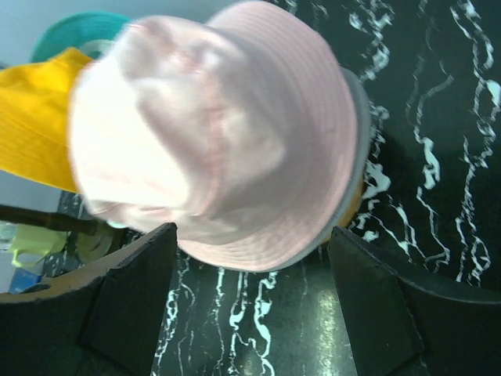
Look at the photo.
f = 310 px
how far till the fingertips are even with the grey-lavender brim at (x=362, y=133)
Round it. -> 12 cm.
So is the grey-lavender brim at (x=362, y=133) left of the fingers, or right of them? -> Right.
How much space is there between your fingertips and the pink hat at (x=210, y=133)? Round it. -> 6 cm.
